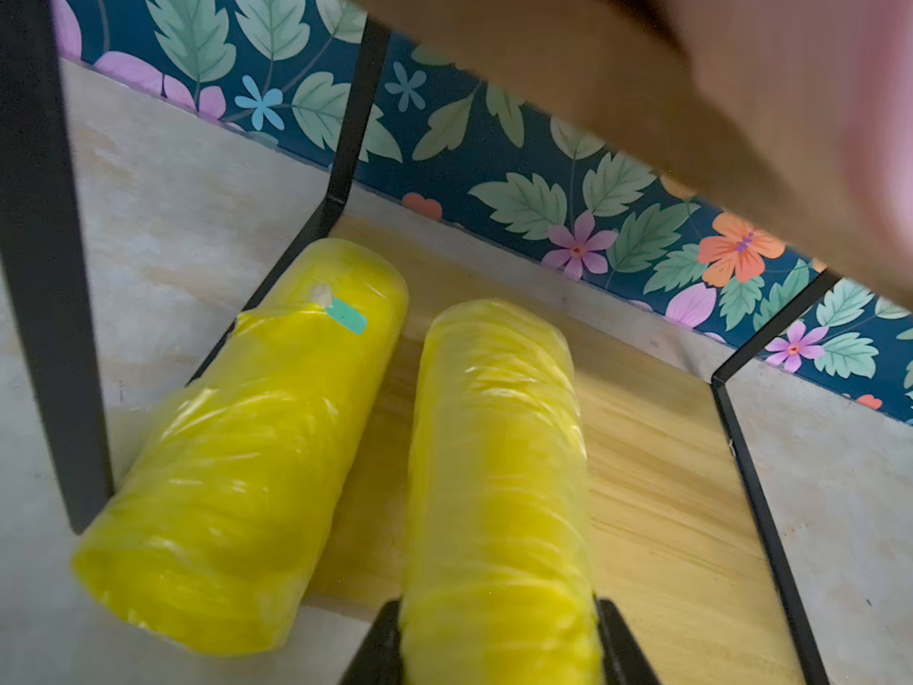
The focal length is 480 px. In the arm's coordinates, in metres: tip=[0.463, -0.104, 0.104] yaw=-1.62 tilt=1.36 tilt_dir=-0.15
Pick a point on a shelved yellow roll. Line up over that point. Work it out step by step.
Shelved yellow roll: pixel (201, 550)
Spot straight below the gripper: (506, 623)
Offset right in the image: about -0.062 m
Offset up in the image: about 0.014 m
Image right, in the arm's axes = (cos(yaw), sin(yaw)) = (cos(-1.62), sin(-1.62)) = (-0.049, -0.999)
Image up, in the arm's axes = (-sin(yaw), cos(yaw)) = (0.999, -0.049)
Move = offset right * image right + offset up * image up = -0.062 * (-0.049, -0.999) + 0.014 * (0.999, -0.049) = (0.017, 0.061) m
Goal = tip + move = (0.463, -0.104) + (0.017, 0.061) = (0.480, -0.043) m
Length of the move = sqrt(0.017^2 + 0.061^2) = 0.063 m
Lined up to begin with (within 0.02 m)? 0.063 >= 0.02, so no
